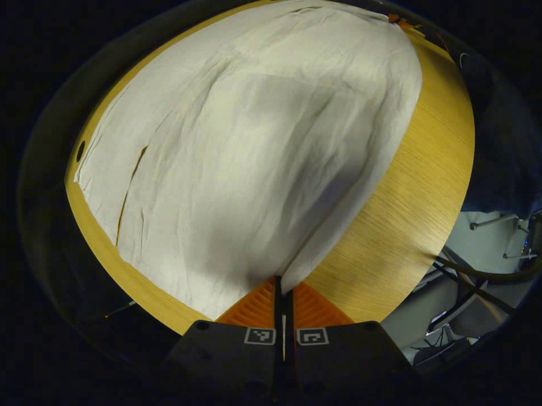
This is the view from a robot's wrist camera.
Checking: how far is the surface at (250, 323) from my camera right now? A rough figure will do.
around 0.08 m
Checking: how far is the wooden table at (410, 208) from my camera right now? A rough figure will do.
around 0.12 m
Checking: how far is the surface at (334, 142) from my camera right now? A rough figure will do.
around 0.13 m
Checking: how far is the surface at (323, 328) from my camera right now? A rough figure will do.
around 0.06 m
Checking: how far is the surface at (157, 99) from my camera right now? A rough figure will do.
around 0.14 m
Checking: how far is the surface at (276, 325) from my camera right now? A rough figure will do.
around 0.08 m
